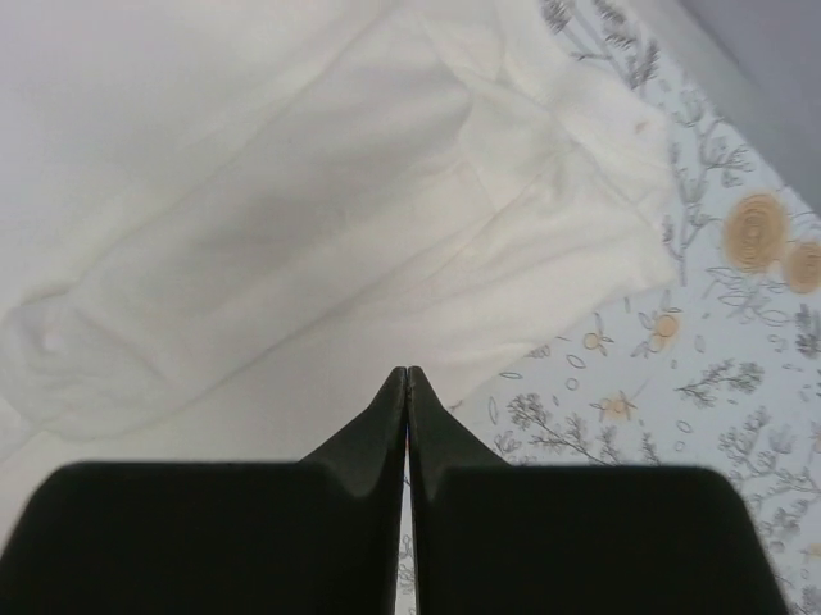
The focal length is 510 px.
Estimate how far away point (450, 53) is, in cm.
20.2
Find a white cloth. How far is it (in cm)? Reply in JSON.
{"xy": [329, 192], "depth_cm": 20.3}
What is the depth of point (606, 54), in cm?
21.9
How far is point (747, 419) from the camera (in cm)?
27.8
